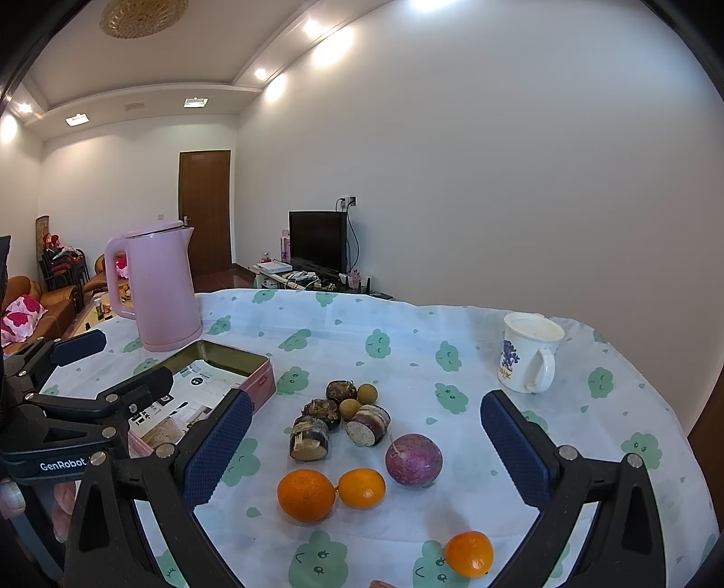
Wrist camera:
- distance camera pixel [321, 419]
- Along the camera's viewing axis, pixel [321, 419] is 0.9 feet out.
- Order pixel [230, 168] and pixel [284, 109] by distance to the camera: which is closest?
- Between pixel [230, 168] and pixel [284, 109], the lens is nearest to pixel [284, 109].
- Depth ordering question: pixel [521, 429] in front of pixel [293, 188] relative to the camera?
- Yes
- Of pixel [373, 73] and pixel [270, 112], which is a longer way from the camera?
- Between pixel [373, 73] and pixel [270, 112], the object deeper in the scene is pixel [270, 112].
